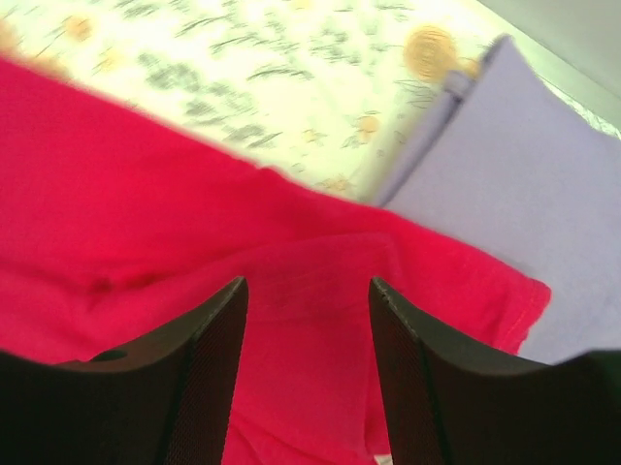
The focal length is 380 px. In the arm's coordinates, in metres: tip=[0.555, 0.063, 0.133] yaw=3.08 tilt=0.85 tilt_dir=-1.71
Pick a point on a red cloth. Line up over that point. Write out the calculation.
Red cloth: at (307, 283)
Where the gripper would land: (300, 271)
Error right in the picture ≈ 0.003 m
Error up in the picture ≈ -0.006 m
Picture right, in the arm's axes = (cos(yaw), sin(yaw)) = (cos(3.08), sin(3.08)) = (-0.998, 0.062)
Picture up, in the arm's axes = (-sin(yaw), cos(yaw)) = (-0.062, -0.998)
Move = error right · picture right + error up · picture up = 0.003 · (-0.998, 0.062) + (-0.006) · (-0.062, -0.998) = (-0.003, 0.006) m
Target = tip + move = (0.555, 0.063) + (-0.003, 0.006) = (0.552, 0.069) m
Length of the move = √((-0.003)² + 0.006²) = 0.007 m
Lined up before moving (within 0.02 m)? 0.007 < 0.02, so yes
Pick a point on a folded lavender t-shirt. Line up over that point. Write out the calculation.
Folded lavender t-shirt: at (505, 155)
Where the gripper would land: (300, 271)
Error right in the picture ≈ 0.110 m
Error up in the picture ≈ 0.062 m
Picture right, in the arm's axes = (cos(yaw), sin(yaw)) = (cos(3.08), sin(3.08)) = (-0.998, 0.062)
Picture up, in the arm's axes = (-sin(yaw), cos(yaw)) = (-0.062, -0.998)
Move = error right · picture right + error up · picture up = 0.110 · (-0.998, 0.062) + 0.062 · (-0.062, -0.998) = (-0.114, -0.055) m
Target = tip + move = (0.555, 0.063) + (-0.114, -0.055) = (0.441, 0.008) m
Length of the move = √((-0.114)² + (-0.055)²) = 0.127 m
Lined up before moving (within 0.02 m)? 0.127 ≥ 0.02, so no
